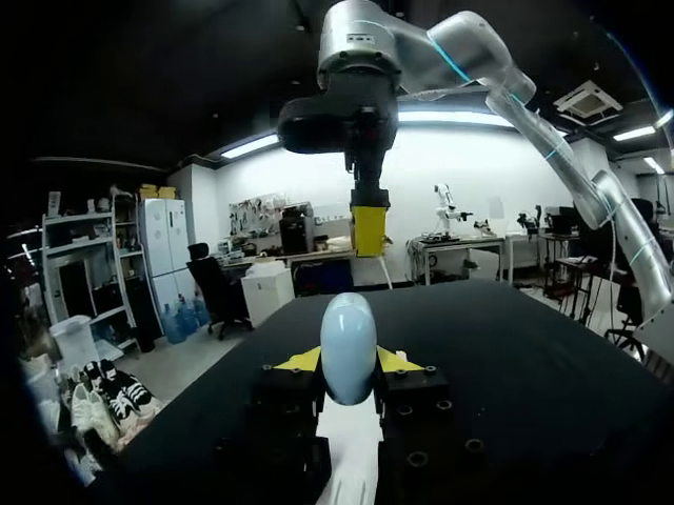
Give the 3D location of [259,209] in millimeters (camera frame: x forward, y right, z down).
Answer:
(3264, -1484, -882)

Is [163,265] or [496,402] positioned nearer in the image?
[496,402]

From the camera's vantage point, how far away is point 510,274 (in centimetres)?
243.5

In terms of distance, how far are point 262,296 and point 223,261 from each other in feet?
4.457

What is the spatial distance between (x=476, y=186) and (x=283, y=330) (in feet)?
10.904

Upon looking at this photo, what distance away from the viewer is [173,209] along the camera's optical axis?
2.494 metres

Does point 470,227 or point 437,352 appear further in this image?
point 470,227

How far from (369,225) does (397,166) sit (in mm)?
3163

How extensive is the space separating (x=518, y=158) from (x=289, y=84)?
3.774 meters

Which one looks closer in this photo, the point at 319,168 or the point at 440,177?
the point at 440,177

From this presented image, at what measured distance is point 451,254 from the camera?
2977 millimetres

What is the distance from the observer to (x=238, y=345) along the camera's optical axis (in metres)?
0.402

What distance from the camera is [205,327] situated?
8.073 feet

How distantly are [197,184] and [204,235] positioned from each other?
2.938ft

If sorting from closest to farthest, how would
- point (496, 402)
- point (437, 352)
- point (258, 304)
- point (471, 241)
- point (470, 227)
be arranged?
point (496, 402)
point (437, 352)
point (471, 241)
point (258, 304)
point (470, 227)

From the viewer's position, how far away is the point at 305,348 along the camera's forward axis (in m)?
0.380

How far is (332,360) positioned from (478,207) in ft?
11.224

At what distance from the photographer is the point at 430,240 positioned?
224.6 centimetres

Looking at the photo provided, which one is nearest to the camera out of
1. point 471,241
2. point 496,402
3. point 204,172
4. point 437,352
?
point 496,402

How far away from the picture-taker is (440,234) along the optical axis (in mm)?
2420

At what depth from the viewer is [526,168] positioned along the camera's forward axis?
2.590 metres

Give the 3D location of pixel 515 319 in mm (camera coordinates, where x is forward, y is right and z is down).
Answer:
(349, 326, 109)

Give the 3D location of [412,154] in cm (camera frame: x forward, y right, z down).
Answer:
(287.9, 87.1, -162.0)
